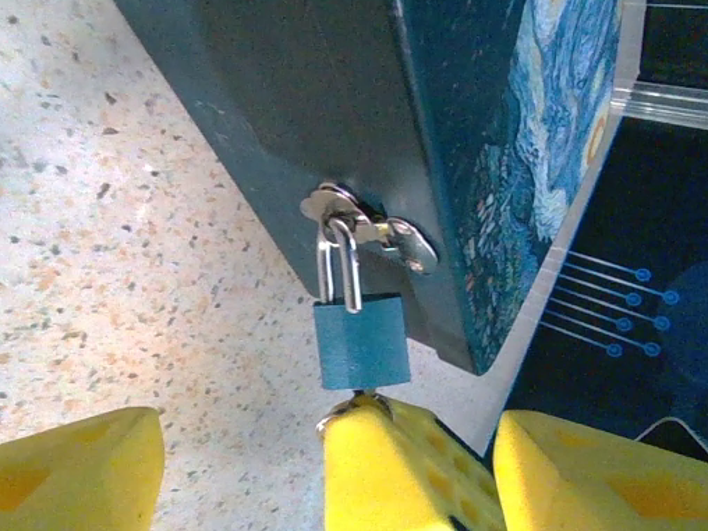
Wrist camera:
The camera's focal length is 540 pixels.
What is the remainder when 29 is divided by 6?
The remainder is 5
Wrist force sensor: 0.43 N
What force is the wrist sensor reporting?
The wrist sensor reports a force of 0.43 N.
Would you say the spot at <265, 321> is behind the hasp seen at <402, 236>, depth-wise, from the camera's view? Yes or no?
Yes.
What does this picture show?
A gripper with yellow fingers is near a blue padlock that hangs with its shackle open from a metal latch on a dark box, on a speckled surface.
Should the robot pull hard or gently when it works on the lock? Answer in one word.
Gently
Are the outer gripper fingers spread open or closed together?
Spread open
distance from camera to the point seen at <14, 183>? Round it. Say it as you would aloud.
Eleven centimetres.
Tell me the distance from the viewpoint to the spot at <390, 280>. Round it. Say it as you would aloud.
Fifteen centimetres.
